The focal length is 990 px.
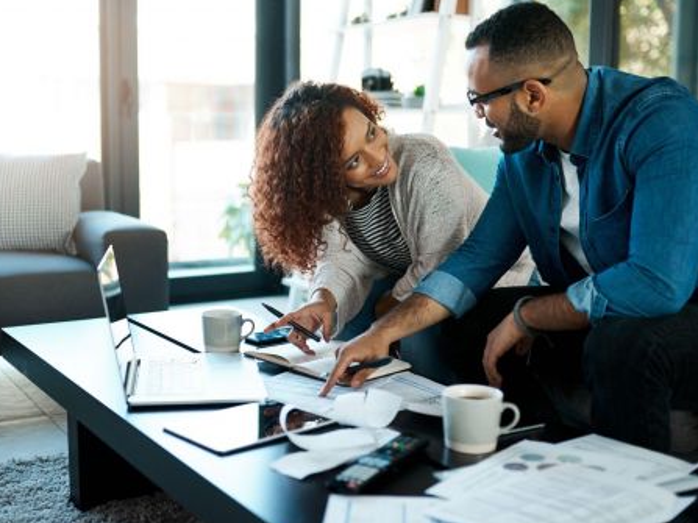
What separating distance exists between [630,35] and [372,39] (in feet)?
3.78

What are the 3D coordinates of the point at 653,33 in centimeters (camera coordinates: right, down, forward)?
(116, -87, 384)

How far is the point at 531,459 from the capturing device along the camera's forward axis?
1.23 meters

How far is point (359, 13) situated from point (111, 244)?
1.96 meters

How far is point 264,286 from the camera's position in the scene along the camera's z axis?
4747 millimetres

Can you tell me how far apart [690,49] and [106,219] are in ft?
7.45

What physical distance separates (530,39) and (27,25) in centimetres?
298

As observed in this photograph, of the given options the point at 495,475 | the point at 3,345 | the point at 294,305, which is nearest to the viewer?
the point at 495,475

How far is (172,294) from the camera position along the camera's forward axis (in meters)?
4.45

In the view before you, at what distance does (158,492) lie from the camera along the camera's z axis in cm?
206

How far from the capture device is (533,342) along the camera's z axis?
1.86 metres

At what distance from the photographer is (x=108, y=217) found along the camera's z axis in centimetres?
340

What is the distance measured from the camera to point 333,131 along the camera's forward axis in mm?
2040

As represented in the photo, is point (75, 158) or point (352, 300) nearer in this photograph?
point (352, 300)

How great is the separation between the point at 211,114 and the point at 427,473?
139 inches

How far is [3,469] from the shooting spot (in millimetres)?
2230

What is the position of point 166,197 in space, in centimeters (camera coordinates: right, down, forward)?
(-83, -29, 449)

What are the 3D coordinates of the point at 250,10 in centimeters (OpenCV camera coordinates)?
(-46, -117, 461)

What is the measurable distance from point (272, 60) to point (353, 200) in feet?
8.30

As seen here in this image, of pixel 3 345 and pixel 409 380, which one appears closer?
pixel 409 380

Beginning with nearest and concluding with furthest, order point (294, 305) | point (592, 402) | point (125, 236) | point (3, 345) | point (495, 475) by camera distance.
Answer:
point (495, 475), point (592, 402), point (3, 345), point (125, 236), point (294, 305)

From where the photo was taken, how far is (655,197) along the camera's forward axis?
1589mm

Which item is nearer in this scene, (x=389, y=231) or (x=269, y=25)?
(x=389, y=231)
